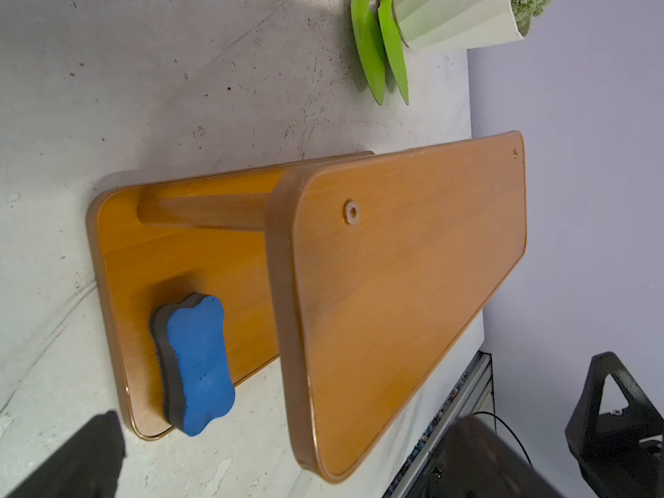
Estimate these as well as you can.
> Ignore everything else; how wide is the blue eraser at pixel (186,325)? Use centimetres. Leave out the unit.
3.7
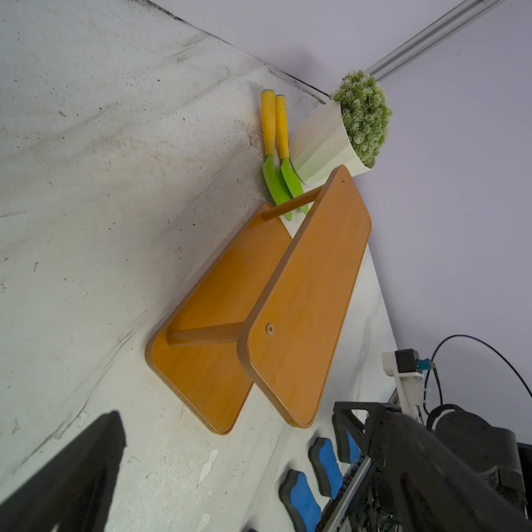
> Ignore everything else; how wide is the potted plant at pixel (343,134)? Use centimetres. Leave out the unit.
12.9
